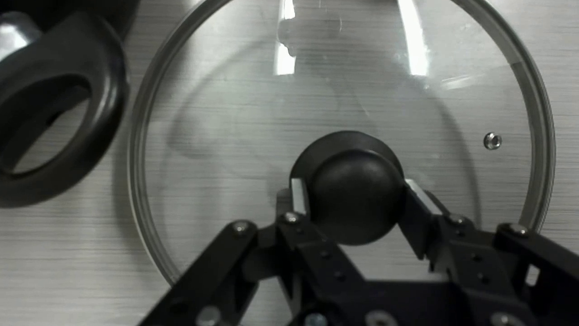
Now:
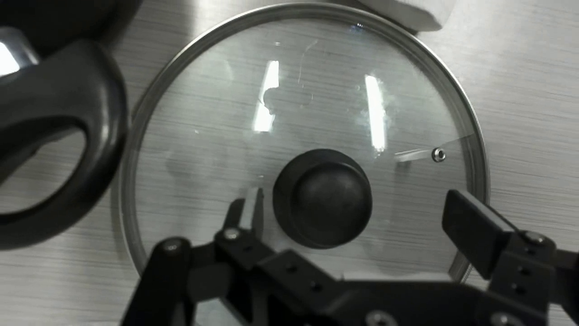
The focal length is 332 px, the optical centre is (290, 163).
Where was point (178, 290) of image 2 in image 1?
on the gripper
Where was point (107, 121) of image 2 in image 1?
[107, 77]
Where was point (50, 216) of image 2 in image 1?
[64, 169]
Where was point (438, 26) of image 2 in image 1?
out of view
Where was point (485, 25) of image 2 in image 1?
out of view
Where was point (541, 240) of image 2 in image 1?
on the gripper
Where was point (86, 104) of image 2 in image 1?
[86, 64]
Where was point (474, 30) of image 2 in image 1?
out of view
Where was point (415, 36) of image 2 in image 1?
out of view
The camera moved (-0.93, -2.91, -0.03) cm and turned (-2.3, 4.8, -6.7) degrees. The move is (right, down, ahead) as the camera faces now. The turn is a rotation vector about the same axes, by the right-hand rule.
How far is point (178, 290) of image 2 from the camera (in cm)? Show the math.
Same point in image 1: it moves with the camera, so can't triangulate
Estimated depth ≈ 8.9 cm
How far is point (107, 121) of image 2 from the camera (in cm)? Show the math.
Same point in image 1: (107, 77)
Lens distortion: small
With the camera's turn undone = (107, 77) rotated by (2.3, -4.8, 6.7) degrees = (79, 34)
Disparity in y = 34 - 121 = -87 px
Pixels from centre = 34 - 163 = -129 px
Depth = (focal length * move down - pixels from centre * move ahead) / disparity = (332 * (-2.91) - (-129) * (-0.03)) / (-87) = (-966.12 - 3.87) / (-87) = -969.99 / (-87) = 11.1 cm
